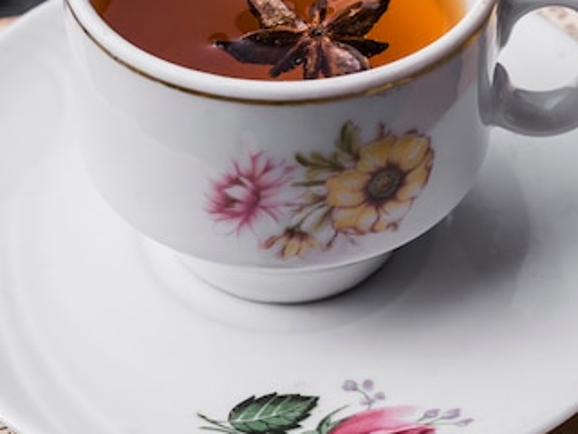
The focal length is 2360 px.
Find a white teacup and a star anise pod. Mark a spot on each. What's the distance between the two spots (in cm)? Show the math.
White teacup: pixel (268, 129), depth: about 36.9 cm
Star anise pod: pixel (309, 37), depth: about 40.0 cm
Offset in the image plane: about 1.6 cm
Depth offset = 40.0 - 36.9 = 3.1 cm
Straight-line distance = sqrt(offset in the image plane^2 + depth offset^2) = sqrt(1.6^2 + 3.1^2) = 3.5 cm
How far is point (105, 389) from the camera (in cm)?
38.7
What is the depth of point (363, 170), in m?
0.379
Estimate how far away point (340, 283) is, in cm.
40.7
